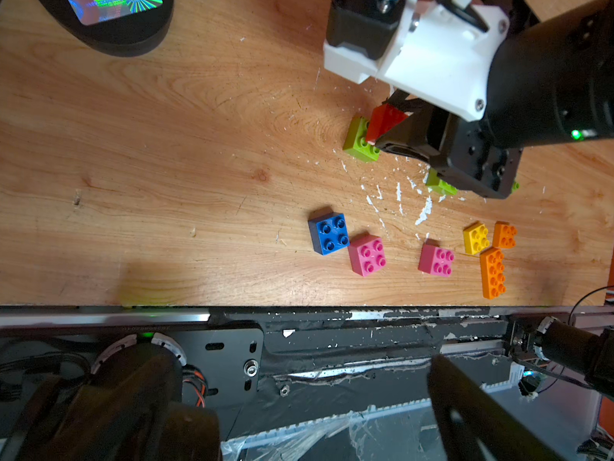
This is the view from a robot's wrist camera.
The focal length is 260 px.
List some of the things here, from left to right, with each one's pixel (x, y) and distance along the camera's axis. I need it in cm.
- blue toy brick: [329, 233], 25.1 cm
- pink toy brick: [366, 254], 26.8 cm
- pink toy brick: [436, 261], 30.9 cm
- black plastic object: [463, 155], 15.0 cm

